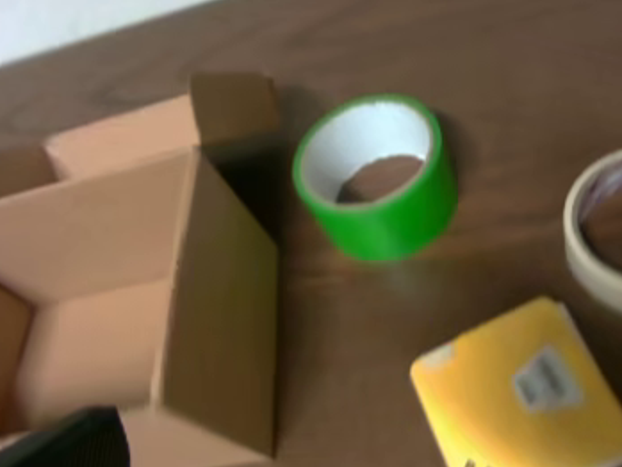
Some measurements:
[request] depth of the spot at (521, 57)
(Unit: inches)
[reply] Approx. 15.2 in.
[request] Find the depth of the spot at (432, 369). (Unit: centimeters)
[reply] Approx. 27.8 cm.
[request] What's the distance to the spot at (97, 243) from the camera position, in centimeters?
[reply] Approx. 37.6 cm.
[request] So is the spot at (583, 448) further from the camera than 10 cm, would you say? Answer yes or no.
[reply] Yes.
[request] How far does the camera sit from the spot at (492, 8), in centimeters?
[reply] Approx. 42.5 cm.
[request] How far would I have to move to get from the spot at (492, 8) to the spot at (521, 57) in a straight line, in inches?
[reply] Approx. 2.5 in.
